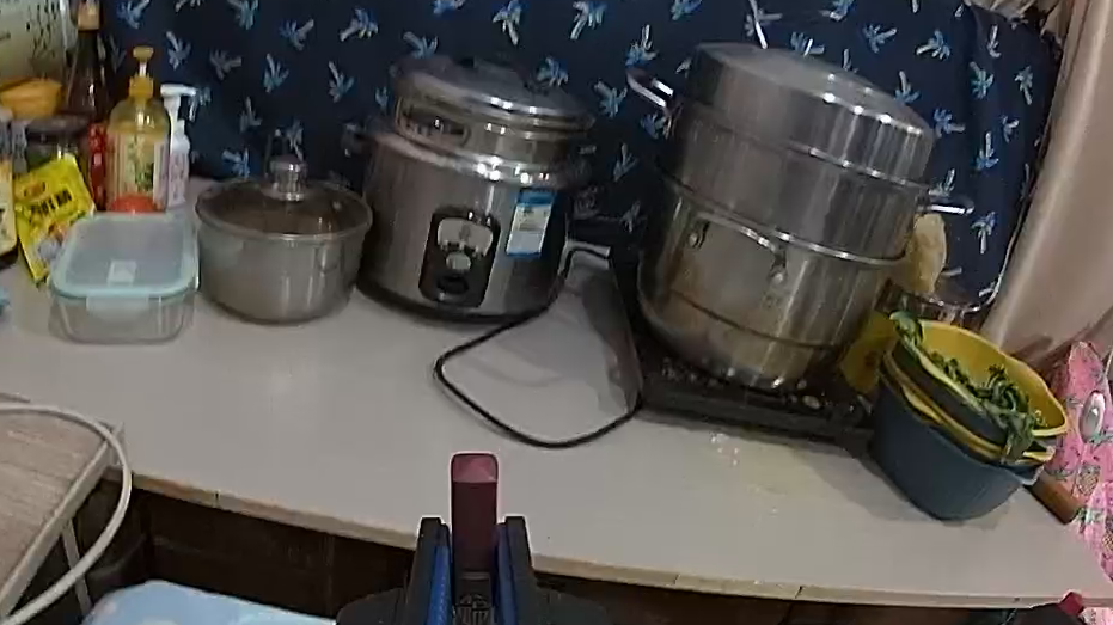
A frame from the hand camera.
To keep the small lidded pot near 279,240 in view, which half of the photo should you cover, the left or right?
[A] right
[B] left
[A] right
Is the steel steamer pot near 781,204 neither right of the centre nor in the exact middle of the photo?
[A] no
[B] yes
[A] no
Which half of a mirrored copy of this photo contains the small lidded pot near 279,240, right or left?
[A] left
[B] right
[B] right
